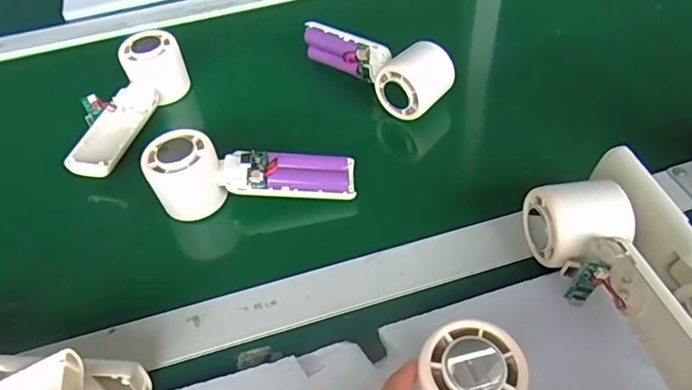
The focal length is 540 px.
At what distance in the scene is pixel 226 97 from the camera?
622 mm

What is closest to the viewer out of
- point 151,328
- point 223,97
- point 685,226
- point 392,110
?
point 685,226

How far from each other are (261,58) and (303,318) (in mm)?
353

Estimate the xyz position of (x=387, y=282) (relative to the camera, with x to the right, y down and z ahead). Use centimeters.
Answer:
(3.0, 6.3, 38.8)

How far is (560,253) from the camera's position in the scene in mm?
355

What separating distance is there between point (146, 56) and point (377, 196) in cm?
30.9

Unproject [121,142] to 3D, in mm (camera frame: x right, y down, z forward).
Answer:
(-201, -47, 481)

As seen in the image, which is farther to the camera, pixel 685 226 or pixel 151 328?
pixel 151 328

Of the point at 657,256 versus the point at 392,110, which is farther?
the point at 392,110

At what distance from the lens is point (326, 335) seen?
0.364 meters

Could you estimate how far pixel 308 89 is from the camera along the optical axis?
0.635 m

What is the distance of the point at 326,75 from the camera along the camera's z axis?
24.91 inches

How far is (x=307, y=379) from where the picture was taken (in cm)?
33.5

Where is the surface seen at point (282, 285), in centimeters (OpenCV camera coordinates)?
(-4.6, 6.6, 39.6)

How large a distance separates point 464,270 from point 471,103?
1.558 feet

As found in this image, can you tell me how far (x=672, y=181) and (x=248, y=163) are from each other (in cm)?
34.1

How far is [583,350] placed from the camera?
33.8cm

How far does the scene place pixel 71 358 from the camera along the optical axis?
297 mm

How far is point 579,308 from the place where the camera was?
353 mm

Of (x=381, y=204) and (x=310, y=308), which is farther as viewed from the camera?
(x=381, y=204)

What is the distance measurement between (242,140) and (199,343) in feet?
1.037

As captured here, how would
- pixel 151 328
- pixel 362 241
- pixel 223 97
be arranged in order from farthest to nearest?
pixel 362 241 → pixel 223 97 → pixel 151 328

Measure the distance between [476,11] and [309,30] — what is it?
31.6cm
